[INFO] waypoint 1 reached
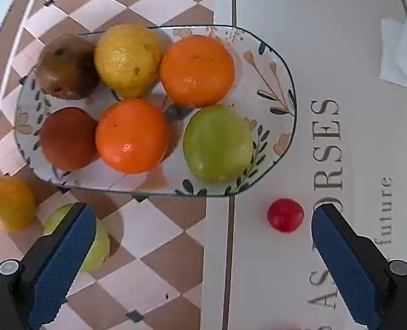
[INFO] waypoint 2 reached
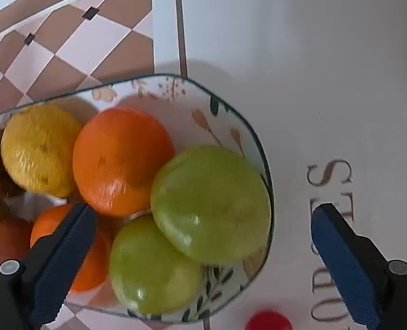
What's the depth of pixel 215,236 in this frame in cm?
12.4 centimetres
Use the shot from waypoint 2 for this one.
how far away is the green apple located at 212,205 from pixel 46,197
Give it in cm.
17.0 centimetres
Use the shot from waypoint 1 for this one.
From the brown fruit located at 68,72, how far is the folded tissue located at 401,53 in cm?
33.1 centimetres
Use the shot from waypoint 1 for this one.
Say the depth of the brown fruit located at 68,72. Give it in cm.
22.4 centimetres
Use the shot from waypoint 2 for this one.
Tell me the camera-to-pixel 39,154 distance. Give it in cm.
15.8 centimetres
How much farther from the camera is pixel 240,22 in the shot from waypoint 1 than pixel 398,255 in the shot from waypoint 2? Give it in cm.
12.6 centimetres
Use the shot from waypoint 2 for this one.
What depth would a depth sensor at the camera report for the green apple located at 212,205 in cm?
12.0 centimetres
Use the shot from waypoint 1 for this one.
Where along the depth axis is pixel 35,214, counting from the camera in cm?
27.4 centimetres
